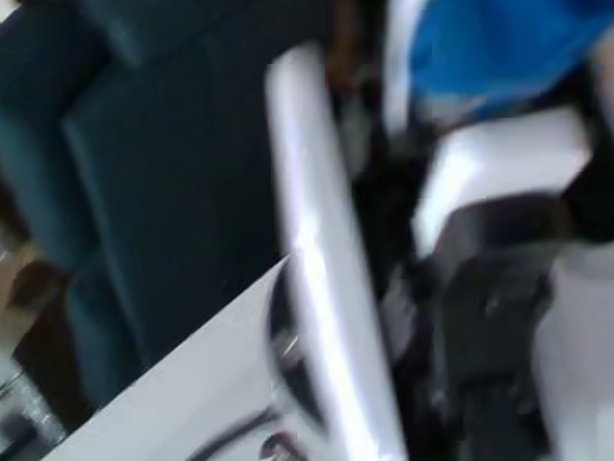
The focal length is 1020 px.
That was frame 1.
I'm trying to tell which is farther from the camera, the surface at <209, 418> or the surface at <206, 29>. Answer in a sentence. The farther one is the surface at <206, 29>.
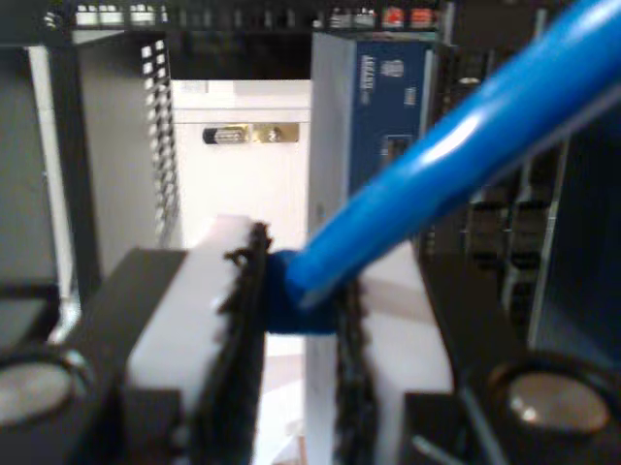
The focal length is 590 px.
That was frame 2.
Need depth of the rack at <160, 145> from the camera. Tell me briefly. Close to 0.62 m.
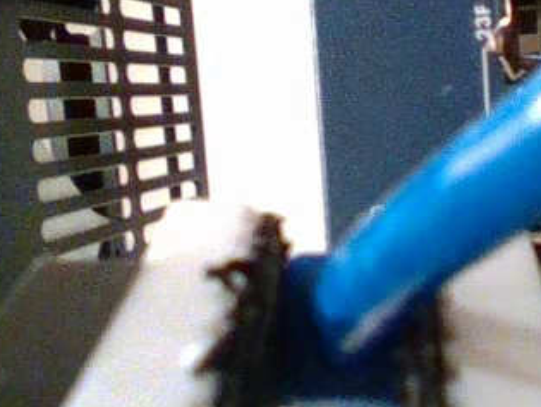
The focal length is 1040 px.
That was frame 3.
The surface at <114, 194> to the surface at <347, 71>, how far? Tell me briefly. Approximately 0.32 m.
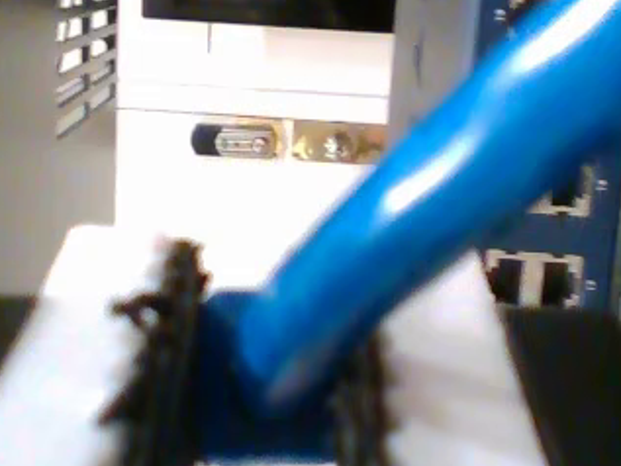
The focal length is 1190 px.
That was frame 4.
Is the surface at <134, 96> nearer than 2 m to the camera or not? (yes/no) No.
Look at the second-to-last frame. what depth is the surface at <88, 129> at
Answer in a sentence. The depth is 0.42 m.
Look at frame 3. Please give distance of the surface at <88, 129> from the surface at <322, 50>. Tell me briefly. Somewhere around 0.30 m.
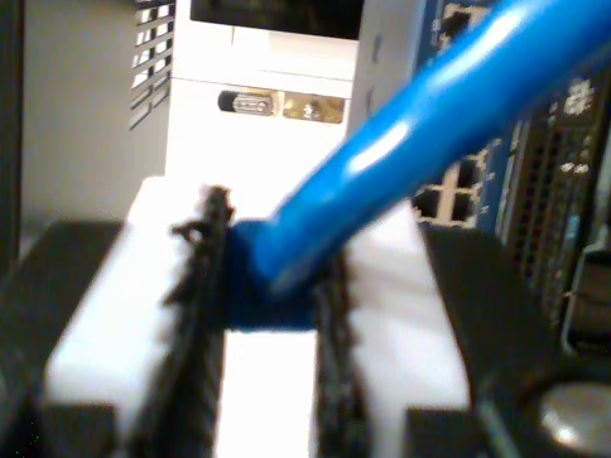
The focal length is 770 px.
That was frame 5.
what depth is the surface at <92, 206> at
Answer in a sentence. The surface at <92, 206> sits about 0.44 m away.
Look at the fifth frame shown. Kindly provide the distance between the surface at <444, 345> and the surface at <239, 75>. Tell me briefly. 2.97 m or so.
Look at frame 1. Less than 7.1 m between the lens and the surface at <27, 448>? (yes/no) Yes.
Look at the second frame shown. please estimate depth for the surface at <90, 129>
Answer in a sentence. The camera is 0.35 m from the surface at <90, 129>.
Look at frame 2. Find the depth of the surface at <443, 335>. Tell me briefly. Close to 0.07 m.
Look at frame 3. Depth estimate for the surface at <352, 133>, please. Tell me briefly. Roughly 0.13 m from the viewpoint.
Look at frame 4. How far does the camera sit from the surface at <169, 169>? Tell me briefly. Around 3.01 m.
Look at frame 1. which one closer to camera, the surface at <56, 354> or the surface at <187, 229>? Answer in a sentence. The surface at <187, 229> is closer.
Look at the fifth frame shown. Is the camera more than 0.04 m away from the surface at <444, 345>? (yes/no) Yes.
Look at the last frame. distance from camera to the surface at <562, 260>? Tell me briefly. Somewhere near 0.31 m.
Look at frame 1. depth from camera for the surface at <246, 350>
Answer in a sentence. It's 1.19 m away.
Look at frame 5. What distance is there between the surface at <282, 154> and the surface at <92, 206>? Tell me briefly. roughly 2.59 m
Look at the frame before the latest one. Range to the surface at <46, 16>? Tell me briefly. Estimated at 0.50 m.
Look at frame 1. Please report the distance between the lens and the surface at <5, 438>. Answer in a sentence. The camera is 3.83 m from the surface at <5, 438>.
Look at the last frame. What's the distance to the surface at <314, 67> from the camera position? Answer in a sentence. I'd estimate 3.01 m.
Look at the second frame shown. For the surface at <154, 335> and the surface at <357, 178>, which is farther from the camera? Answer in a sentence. That would be the surface at <357, 178>.
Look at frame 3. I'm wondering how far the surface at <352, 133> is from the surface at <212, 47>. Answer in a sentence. My estimate is 0.65 m.
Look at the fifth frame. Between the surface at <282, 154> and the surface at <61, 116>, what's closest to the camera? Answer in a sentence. The surface at <61, 116> is nearer the lens.
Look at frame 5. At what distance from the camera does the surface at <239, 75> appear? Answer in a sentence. The camera is 2.97 m from the surface at <239, 75>.
